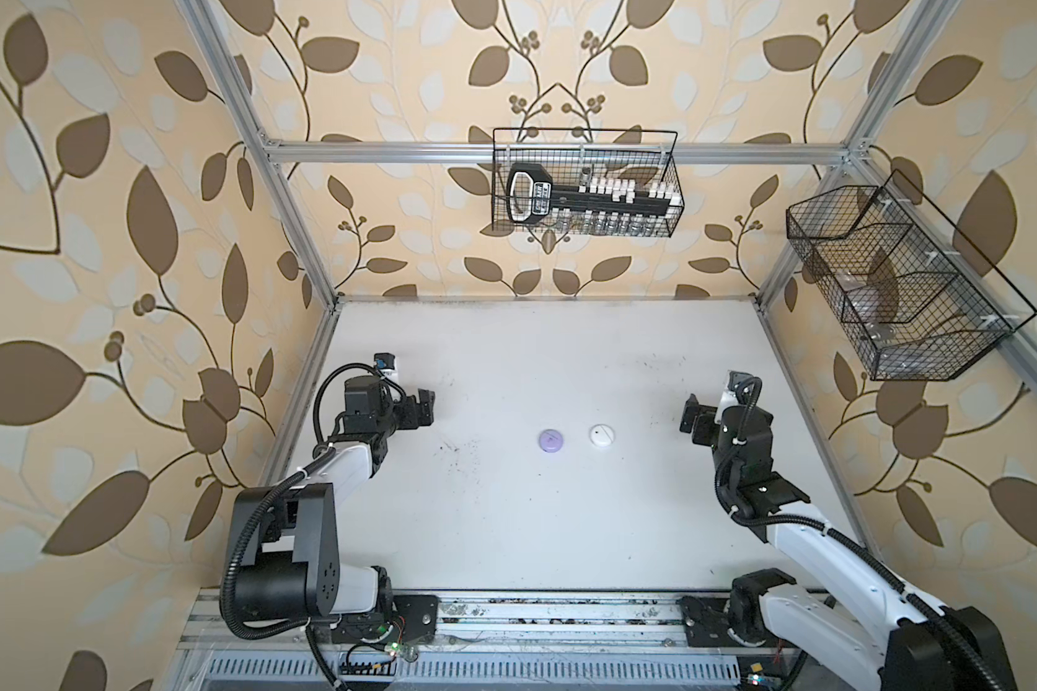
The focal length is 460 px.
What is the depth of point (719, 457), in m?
0.70
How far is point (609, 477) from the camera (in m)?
0.93
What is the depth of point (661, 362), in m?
1.09
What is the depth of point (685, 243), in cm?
112.9
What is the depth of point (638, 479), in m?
0.92
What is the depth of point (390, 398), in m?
0.84
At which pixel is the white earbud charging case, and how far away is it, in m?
(602, 435), 0.955 m
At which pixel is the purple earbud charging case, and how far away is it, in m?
(550, 440), 0.943 m
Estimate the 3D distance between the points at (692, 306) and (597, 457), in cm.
52.5
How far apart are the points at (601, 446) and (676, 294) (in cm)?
52.7
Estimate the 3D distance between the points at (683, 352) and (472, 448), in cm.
56.1
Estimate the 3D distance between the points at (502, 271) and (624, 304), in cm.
33.5
